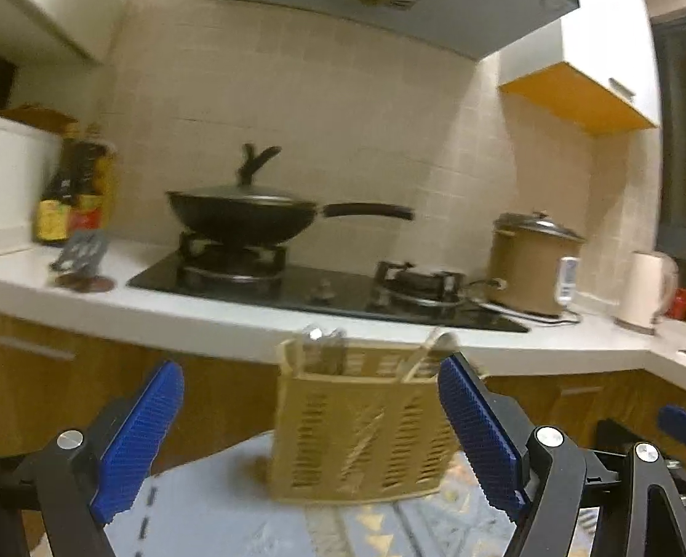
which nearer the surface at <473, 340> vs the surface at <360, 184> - the surface at <473, 340>
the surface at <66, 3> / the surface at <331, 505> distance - 1063 millimeters
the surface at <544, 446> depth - 73 millimeters
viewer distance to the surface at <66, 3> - 513 millimeters
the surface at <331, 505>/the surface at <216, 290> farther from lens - the surface at <216, 290>
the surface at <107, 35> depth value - 762 millimeters
